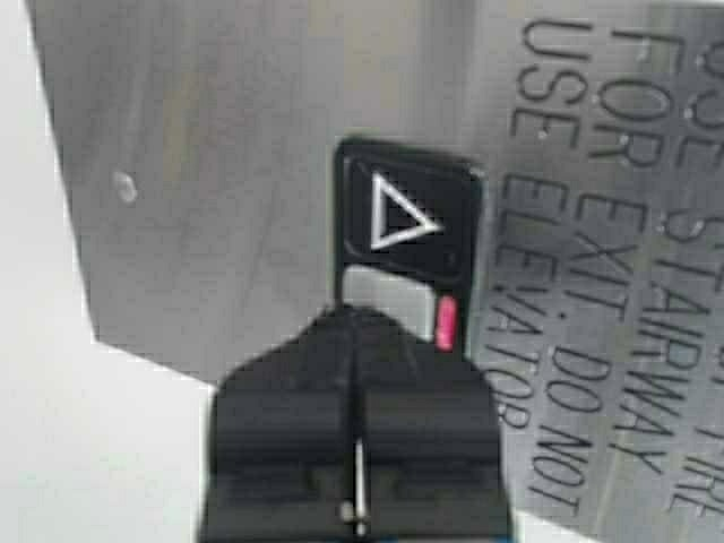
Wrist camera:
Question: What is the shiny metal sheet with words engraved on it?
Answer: It is an elevator call panel.

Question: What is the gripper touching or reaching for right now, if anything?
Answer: A grey elevator button

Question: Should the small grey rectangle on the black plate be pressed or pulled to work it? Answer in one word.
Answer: Pressed

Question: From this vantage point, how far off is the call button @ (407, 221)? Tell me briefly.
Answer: Somewhere near 6.6 inches.

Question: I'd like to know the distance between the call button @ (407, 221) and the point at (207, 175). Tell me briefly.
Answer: Best guess: 2.3 inches.

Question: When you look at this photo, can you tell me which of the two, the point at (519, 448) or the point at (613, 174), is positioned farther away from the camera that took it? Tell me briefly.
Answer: The point at (519, 448).

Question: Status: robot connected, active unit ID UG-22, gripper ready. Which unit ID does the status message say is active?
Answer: The active unit ID is UG-22.

